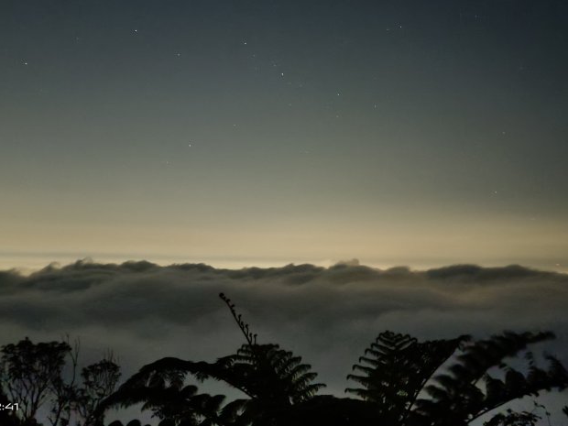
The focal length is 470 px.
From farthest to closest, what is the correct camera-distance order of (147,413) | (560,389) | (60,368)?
(60,368)
(147,413)
(560,389)

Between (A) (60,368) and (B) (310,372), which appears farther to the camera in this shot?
(A) (60,368)

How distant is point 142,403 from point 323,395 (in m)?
2.43

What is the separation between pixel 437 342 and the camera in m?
6.00

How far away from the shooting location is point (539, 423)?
6.57 meters

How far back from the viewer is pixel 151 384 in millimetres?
6041

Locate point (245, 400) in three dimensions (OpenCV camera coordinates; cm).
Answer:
(-46, 240, 602)

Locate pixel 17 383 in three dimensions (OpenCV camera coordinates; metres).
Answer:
(-14.17, 9.35, 27.55)

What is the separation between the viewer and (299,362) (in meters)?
6.99

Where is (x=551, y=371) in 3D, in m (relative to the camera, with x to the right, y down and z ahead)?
(2.90, 1.75, 4.70)

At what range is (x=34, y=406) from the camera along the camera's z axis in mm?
27401

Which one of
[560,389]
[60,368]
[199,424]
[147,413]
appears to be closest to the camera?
[560,389]

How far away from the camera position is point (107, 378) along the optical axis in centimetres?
2823

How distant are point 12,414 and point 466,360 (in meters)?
7.78

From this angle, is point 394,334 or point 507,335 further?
point 394,334

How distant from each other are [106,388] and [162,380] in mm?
24906

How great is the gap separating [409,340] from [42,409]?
28814mm

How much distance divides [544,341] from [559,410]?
2.21 meters

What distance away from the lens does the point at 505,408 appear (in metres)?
6.56

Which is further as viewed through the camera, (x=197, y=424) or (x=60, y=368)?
(x=60, y=368)

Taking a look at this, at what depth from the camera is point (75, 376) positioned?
28763 millimetres

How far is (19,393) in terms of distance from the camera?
27.6 metres

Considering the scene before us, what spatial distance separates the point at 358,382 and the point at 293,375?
963mm
